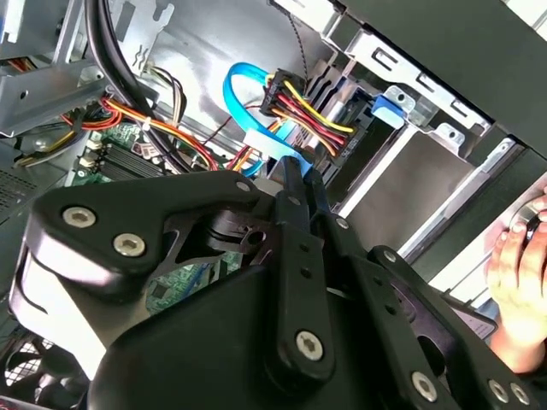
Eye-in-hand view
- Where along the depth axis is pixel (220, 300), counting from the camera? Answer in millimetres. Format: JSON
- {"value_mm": 75}
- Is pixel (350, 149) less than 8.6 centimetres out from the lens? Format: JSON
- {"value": false}
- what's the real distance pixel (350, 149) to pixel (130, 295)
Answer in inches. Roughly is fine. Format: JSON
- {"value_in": 5}
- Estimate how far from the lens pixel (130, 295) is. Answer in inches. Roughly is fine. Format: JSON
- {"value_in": 3}
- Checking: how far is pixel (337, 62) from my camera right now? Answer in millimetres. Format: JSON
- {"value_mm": 237}
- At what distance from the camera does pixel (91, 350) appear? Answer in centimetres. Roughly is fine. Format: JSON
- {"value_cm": 6}
